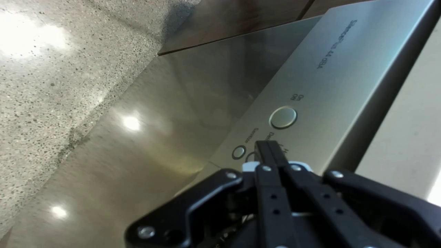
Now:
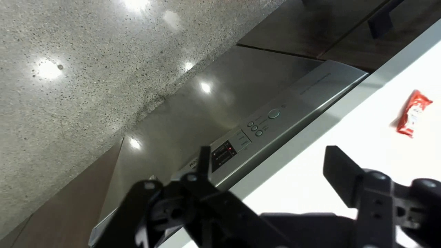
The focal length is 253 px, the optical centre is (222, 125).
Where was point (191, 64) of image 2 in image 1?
[101, 93]
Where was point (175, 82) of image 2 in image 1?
[85, 121]
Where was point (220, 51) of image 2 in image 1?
[138, 69]
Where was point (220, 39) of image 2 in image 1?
[135, 54]
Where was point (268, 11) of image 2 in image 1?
[186, 12]
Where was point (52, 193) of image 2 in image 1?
out of view
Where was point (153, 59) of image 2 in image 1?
[41, 96]
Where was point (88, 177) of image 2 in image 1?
out of view
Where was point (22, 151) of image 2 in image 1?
out of view
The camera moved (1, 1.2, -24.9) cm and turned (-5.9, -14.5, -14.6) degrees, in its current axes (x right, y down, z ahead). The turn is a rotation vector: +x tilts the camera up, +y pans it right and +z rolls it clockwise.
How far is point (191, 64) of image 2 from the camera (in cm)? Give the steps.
Same point in image 1: (101, 93)
Lens distortion: small
Corrected for the turn = (101, 93) rotated by (5.9, 14.5, 14.6) degrees = (184, 50)
Shift in y = 50 − 64 = -14 px
Pixels from centre = 50 − 125 = -75 px
Depth = (focal length × move down − pixels from centre × move ahead) ÷ shift = (253 × 1.2 − (-75) × (-24.9)) ÷ (-14) = (303.6 − 1867.5) ÷ (-14) = -1563.9 ÷ (-14) = 111.7 cm
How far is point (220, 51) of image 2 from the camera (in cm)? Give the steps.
Same point in image 1: (138, 69)
Lens distortion: small
Corrected for the turn = (138, 69) rotated by (5.9, 14.5, 14.6) degrees = (222, 33)
Shift in y = 33 − 51 = -18 px
Pixels from centre = 33 − 125 = -92 px
Depth = (focal length × move down − pixels from centre × move ahead) ÷ shift = (253 × 1.2 − (-92) × (-24.9)) ÷ (-18) = (303.6 − 2290.8) ÷ (-18) = -1987.2 ÷ (-18) = 110.4 cm
